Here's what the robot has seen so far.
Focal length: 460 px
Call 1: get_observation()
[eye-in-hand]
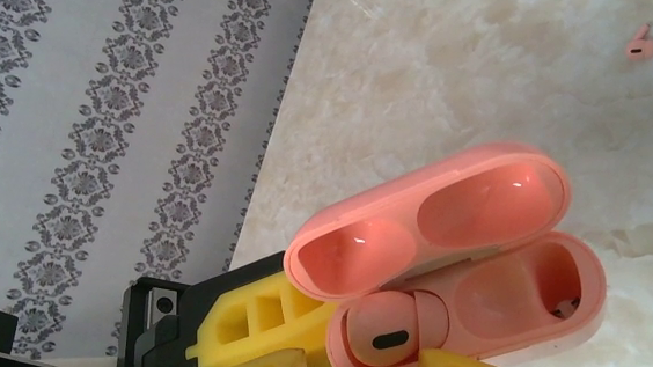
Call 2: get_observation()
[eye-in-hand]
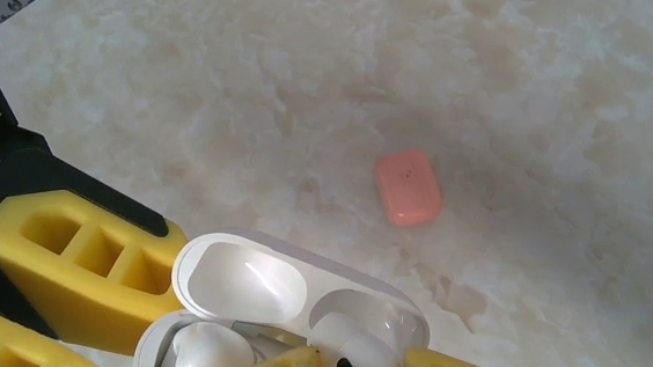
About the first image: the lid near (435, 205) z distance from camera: 3.6 inches
